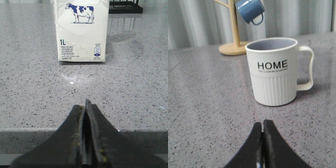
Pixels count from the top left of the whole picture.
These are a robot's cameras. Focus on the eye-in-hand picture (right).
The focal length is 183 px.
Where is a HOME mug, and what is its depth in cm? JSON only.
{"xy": [273, 73], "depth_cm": 27.2}
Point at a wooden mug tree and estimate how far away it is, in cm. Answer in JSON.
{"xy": [233, 45], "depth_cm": 65.5}
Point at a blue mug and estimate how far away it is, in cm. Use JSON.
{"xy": [250, 11], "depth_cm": 55.5}
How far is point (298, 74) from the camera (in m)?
0.406
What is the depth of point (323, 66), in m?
0.436
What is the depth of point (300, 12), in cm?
73.6
